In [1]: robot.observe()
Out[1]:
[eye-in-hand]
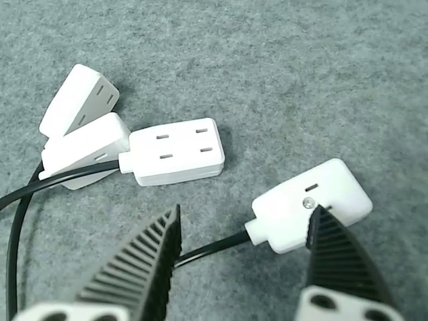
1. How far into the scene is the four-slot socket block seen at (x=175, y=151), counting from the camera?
16.7 cm.
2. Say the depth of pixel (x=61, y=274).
17.4 cm.
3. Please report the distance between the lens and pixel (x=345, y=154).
17.4 cm.
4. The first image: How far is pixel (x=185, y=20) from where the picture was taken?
24.3 cm.
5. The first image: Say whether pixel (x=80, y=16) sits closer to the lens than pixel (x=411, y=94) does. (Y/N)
N.
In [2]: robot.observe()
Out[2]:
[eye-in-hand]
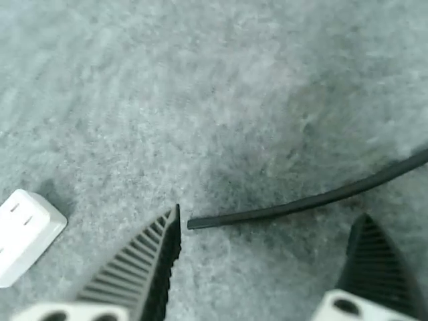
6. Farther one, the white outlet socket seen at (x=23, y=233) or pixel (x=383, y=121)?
The white outlet socket seen at (x=23, y=233).
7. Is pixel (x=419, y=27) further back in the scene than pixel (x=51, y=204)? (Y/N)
N.
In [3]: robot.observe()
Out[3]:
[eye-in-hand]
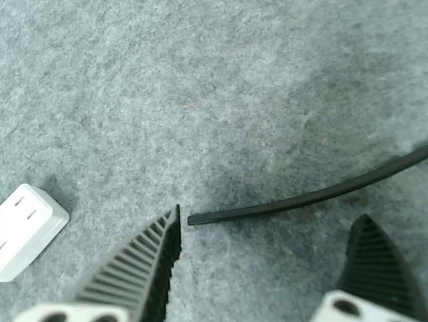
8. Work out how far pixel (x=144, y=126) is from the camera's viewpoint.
18.3 cm.
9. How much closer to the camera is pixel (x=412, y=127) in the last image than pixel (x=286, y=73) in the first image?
6.5 cm.
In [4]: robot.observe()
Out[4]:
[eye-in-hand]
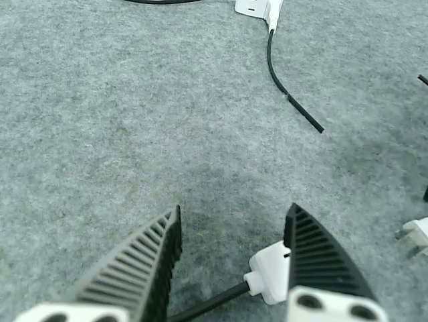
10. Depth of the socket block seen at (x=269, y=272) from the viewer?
16.7 cm.
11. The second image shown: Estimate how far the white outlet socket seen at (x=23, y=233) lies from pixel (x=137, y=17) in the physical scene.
14.8 cm.
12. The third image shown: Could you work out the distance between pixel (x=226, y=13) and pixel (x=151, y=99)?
6.9 cm.
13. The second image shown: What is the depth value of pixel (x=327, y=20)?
16.0 cm.
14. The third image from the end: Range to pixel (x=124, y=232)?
17.2 cm.
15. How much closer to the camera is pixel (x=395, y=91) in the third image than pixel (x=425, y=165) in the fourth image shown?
11.4 cm.
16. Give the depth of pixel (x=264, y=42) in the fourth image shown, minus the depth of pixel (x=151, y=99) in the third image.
14.0 cm.
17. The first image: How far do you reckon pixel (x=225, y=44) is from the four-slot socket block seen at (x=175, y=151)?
10.3 cm.
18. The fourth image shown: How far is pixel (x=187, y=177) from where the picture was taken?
21.6 cm.
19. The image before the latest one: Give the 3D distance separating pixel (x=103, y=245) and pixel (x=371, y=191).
14.4 cm.
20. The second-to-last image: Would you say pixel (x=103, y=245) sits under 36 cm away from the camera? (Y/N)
Y.
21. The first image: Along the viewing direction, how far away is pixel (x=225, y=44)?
22.4 cm.
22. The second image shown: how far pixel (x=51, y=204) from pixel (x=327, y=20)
19.0 cm.
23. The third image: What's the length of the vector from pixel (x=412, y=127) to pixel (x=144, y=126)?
14.1 cm.
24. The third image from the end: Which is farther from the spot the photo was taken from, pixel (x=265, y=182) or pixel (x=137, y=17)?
Pixel (x=137, y=17).
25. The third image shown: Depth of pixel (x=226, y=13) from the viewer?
18.2 cm.
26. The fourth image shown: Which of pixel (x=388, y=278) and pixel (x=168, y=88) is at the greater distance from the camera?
Pixel (x=168, y=88).
